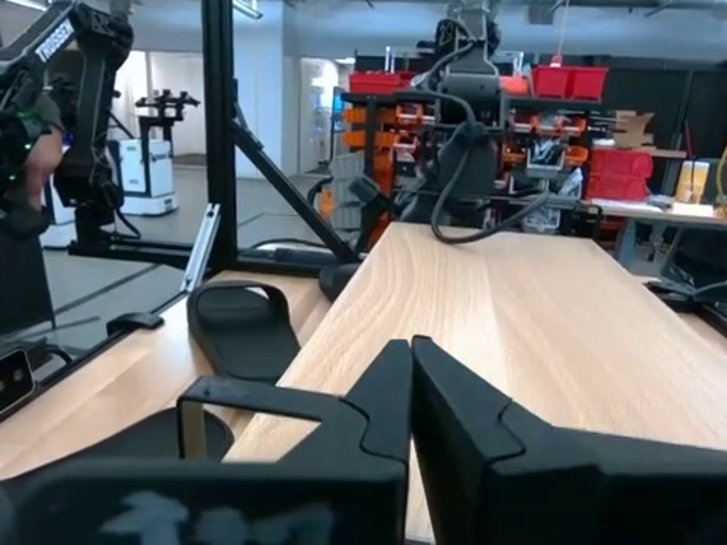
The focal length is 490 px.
proximity winner pixel (449,507) vs pixel (212,348):
Pixel (449,507)
pixel (291,29) distance from viewpoint:
394.1 centimetres
far object pixel (287,250) vs pixel (64,268):
Pixel (64,268)
pixel (533,144) distance from viewpoint:
188.3 centimetres
pixel (226,324) depth estimate:
53.7 centimetres
